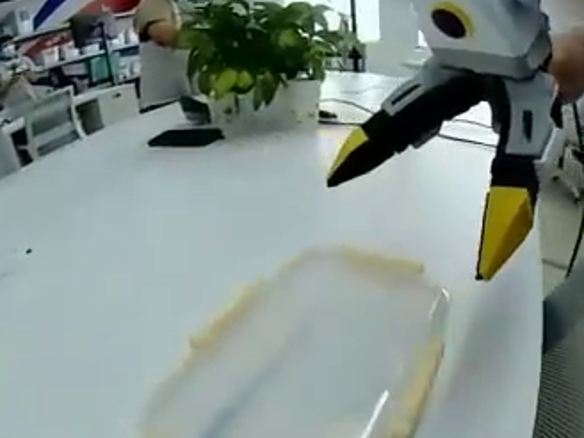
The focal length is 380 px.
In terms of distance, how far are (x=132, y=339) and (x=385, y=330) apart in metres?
0.205

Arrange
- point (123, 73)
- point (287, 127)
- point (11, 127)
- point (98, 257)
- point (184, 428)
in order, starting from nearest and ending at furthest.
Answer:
1. point (184, 428)
2. point (98, 257)
3. point (287, 127)
4. point (11, 127)
5. point (123, 73)

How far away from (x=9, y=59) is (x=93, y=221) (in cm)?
580.3

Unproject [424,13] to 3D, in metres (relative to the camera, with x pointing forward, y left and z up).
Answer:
(0.198, -0.080, 0.131)

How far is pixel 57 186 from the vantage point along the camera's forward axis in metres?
0.658

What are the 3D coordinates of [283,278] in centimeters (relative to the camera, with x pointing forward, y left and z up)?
(33.8, 0.7, -5.4)

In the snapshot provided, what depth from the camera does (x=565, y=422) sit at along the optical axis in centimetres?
19.5

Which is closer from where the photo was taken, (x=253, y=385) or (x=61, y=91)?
(x=253, y=385)

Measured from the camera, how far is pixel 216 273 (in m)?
0.352

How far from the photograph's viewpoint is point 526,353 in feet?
0.804

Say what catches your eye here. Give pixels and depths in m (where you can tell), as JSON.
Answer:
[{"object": "white bench", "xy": [54, 287], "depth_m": 0.347}, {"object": "clear container", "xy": [303, 394]}, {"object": "potted plant", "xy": [259, 57], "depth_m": 0.724}]

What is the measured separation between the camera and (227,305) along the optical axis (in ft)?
1.017

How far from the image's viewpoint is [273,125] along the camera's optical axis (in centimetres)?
81.2

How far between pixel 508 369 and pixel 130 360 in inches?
11.46

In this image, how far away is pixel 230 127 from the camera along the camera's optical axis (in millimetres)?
837

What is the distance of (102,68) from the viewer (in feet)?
13.030

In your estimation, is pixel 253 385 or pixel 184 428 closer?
pixel 184 428

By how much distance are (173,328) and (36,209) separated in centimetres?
46.8
